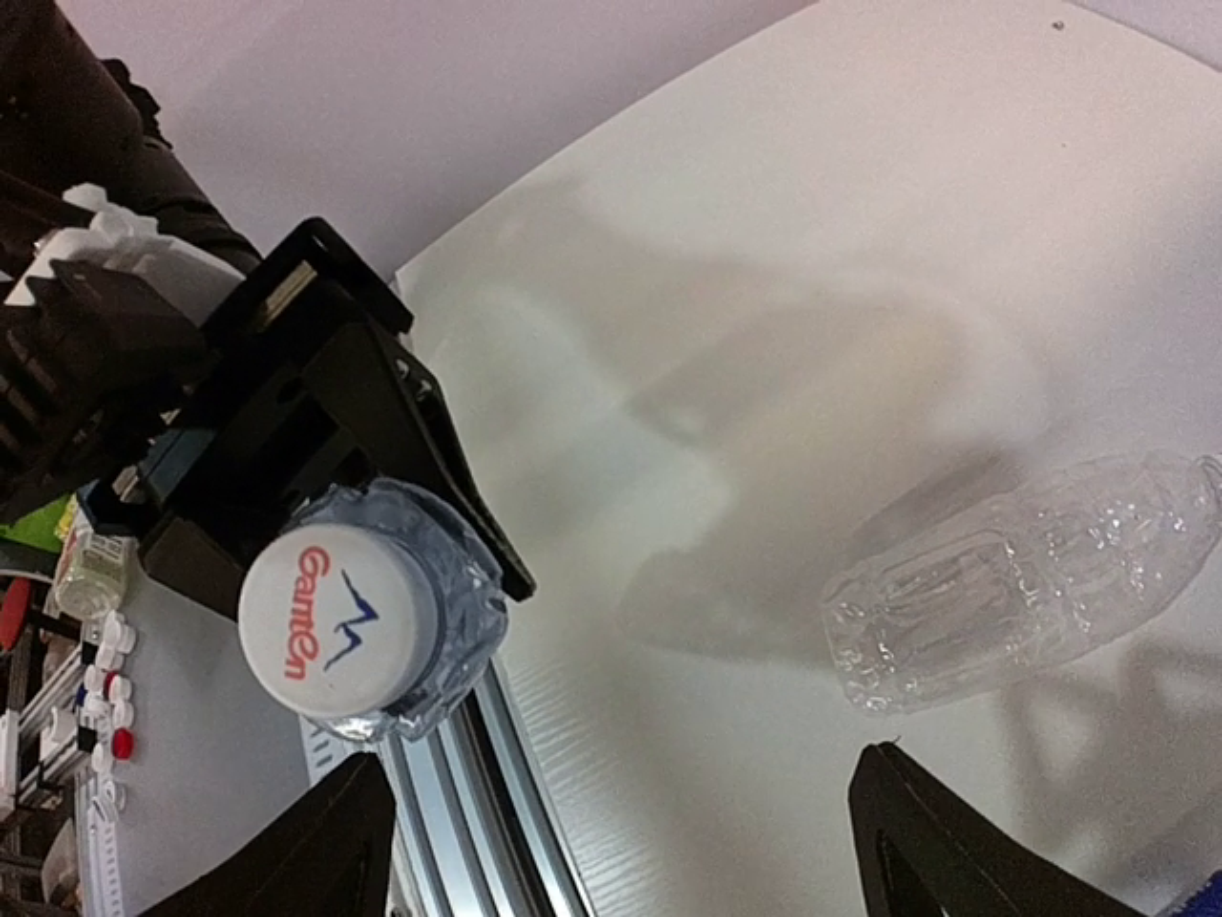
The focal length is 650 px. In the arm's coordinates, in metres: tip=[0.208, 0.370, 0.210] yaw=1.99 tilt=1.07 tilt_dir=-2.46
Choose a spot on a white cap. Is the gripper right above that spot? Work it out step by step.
White cap: pixel (337, 610)
Where the gripper would land: (825, 802)
Gap right in the image ≈ -0.030 m
Gap up in the image ≈ 0.023 m
Image right, in the arm's axes = (cos(yaw), sin(yaw)) = (cos(1.99), sin(1.99)) = (-0.407, 0.913)
Image up, in the arm's axes = (-sin(yaw), cos(yaw)) = (-0.913, -0.407)
Move = gap right · image right + gap up · image up = -0.030 · (-0.407, 0.913) + 0.023 · (-0.913, -0.407) = (-0.009, -0.037) m
Target = tip + move = (0.208, 0.370) + (-0.009, -0.037) = (0.199, 0.333) m
Distance to move = √((-0.009)² + (-0.037)²) = 0.038 m
Lined up (within 0.02 m)? 0.038 ≥ 0.02, so no
